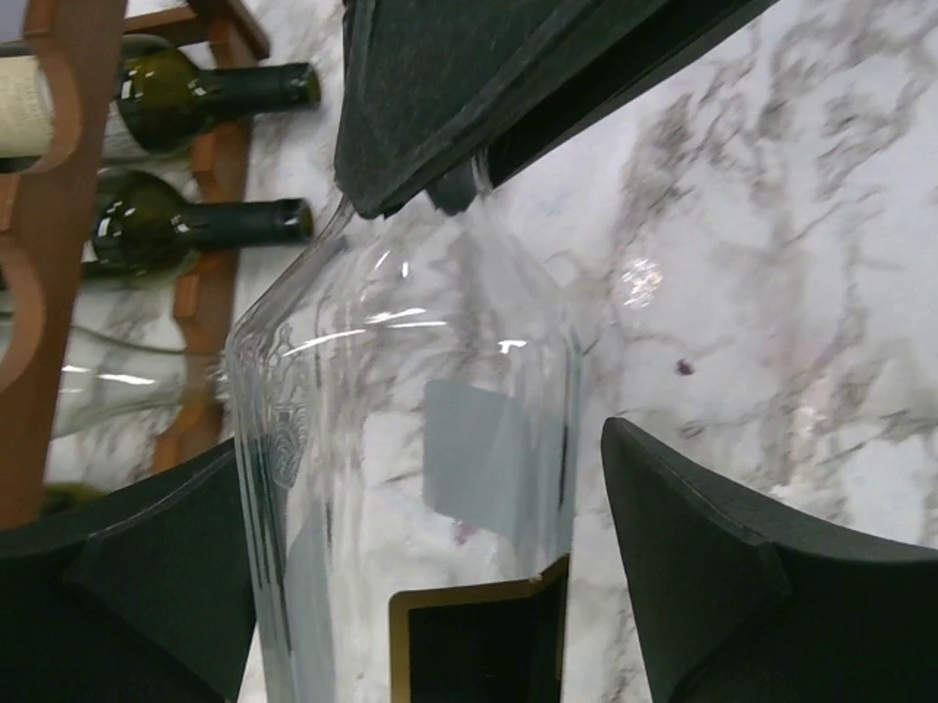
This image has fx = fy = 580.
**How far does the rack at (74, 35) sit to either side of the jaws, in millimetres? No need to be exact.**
Left: 177 millimeters.

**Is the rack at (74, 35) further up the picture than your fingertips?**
Yes.

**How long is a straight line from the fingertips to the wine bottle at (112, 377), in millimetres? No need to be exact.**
Roughly 265 millimeters.

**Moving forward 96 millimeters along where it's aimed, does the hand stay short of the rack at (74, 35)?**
Yes.

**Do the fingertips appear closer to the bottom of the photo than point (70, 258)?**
Yes.

